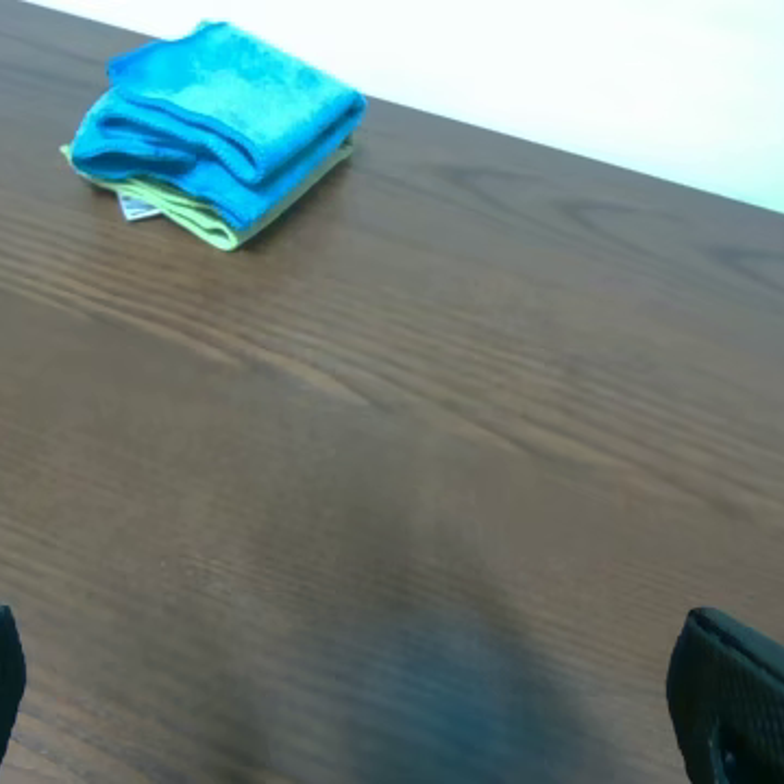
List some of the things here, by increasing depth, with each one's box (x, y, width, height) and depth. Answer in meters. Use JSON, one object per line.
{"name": "blue folded cloth", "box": [70, 24, 296, 207], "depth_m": 0.353}
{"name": "green folded cloth", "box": [70, 139, 283, 111], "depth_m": 0.380}

